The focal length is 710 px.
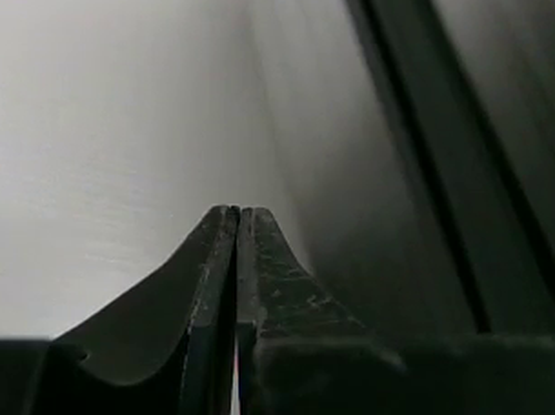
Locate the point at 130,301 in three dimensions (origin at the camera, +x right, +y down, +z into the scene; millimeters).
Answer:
(-19, 12, 92)

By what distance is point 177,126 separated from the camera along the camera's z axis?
333 mm

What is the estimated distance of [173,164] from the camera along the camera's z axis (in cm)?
32.1

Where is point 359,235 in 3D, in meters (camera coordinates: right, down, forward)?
(0.033, 0.011, 0.294)

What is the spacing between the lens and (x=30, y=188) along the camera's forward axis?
0.939 ft

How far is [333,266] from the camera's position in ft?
1.02

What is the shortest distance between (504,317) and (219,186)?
14.7cm

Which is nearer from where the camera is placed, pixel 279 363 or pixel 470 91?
pixel 279 363

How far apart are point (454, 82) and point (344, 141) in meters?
0.07

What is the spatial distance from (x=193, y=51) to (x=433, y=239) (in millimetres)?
173

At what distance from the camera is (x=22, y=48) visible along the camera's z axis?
318 mm

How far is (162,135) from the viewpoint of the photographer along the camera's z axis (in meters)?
0.33

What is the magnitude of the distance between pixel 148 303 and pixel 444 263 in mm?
175

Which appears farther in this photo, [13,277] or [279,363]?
[13,277]

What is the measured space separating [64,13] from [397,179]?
0.612 ft

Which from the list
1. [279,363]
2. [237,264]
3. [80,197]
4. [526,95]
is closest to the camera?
[279,363]

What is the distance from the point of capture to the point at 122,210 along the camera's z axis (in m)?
0.30

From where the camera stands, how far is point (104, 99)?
0.32 metres

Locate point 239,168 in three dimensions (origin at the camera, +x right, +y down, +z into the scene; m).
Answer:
(-0.019, -0.019, 0.336)

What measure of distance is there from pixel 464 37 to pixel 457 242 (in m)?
0.07

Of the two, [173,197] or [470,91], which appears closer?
[470,91]

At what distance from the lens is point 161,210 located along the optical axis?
307 mm

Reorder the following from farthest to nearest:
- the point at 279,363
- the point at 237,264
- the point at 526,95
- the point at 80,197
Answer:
the point at 80,197
the point at 526,95
the point at 237,264
the point at 279,363
